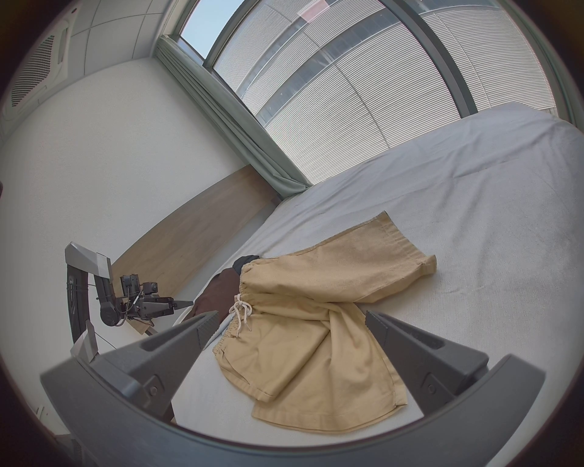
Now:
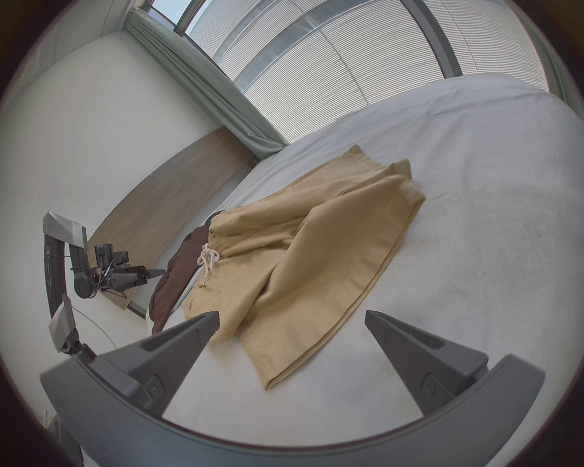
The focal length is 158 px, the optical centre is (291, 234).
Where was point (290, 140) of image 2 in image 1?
[312, 180]
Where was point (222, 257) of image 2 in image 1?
[254, 311]
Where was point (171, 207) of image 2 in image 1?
[197, 241]
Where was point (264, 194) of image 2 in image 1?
[293, 246]
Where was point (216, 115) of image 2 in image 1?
[243, 154]
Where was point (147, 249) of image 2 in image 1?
[172, 280]
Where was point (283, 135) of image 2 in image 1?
[305, 175]
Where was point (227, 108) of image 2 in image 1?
[254, 148]
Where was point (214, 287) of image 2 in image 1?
[248, 341]
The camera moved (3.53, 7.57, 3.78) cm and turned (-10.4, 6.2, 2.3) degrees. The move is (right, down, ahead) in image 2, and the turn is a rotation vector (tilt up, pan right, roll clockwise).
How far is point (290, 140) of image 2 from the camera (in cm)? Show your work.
Match in image 1: (312, 180)
Lens distortion: too large to triangulate
Depth ≈ 118.6 cm
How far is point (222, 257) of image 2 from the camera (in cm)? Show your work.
Match in image 1: (254, 311)
Lens distortion: too large to triangulate
Depth ≈ 35.1 cm
